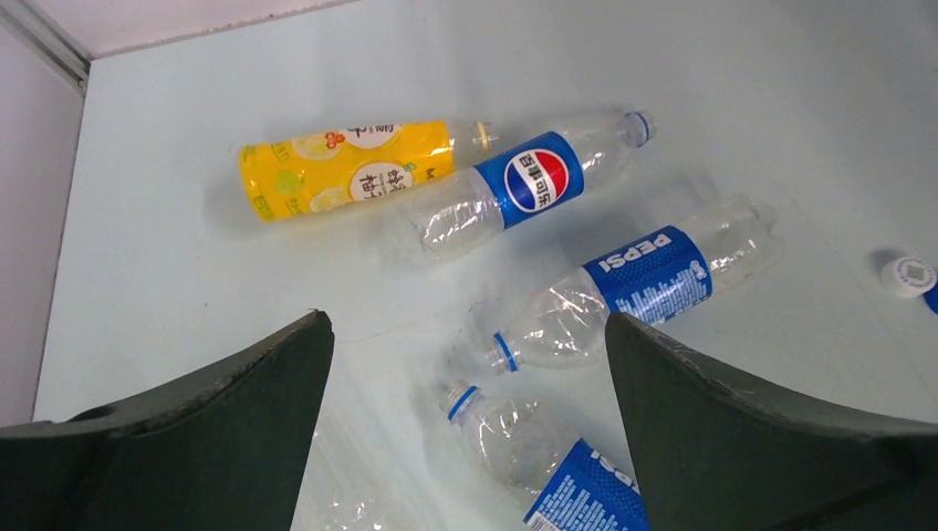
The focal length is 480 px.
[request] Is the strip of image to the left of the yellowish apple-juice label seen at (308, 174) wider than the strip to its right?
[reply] No.
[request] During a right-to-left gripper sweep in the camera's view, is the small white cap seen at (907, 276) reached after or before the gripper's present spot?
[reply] Before.
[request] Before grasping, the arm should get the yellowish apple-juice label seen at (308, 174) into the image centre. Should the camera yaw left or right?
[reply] Left.
